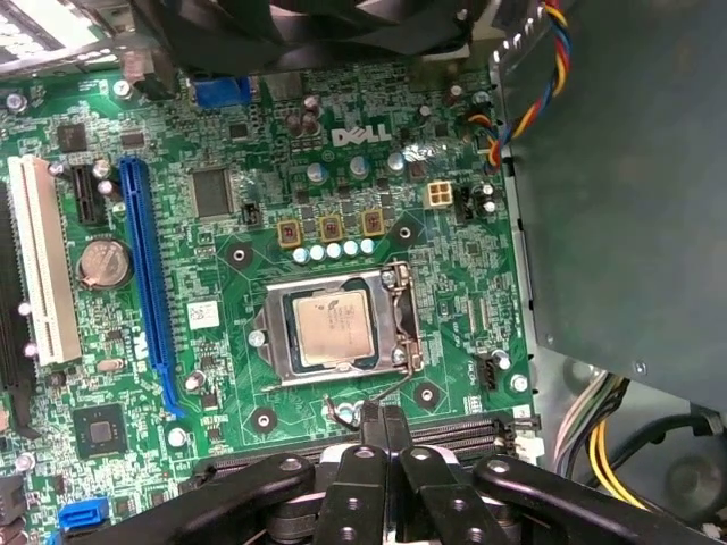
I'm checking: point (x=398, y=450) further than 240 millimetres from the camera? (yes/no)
no

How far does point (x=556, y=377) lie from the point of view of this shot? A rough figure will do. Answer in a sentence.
I'd estimate 220 millimetres.

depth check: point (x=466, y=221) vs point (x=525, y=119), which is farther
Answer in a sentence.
That would be point (x=466, y=221).

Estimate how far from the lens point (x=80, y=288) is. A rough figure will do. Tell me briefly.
Close to 196 millimetres.

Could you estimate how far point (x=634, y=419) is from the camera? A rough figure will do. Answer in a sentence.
I'd estimate 223 millimetres.

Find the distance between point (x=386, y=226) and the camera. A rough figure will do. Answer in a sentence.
The depth is 204 millimetres.

